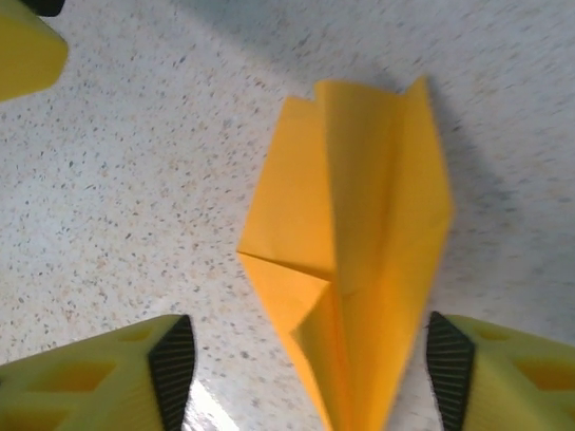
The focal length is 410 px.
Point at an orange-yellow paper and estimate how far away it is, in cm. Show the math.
Location: (349, 217)
Edges: (300, 376), (388, 92)
Size in the image = sqrt((388 - 300)**2 + (376 - 92)**2) = 297 px
Actual size ~ 15.7 cm
Depth = focal length * actual size / size in the image = 410 * 15.7 / 297 = 21.7 cm
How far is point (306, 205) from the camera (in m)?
0.24
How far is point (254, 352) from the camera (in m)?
0.22
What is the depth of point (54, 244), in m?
0.27
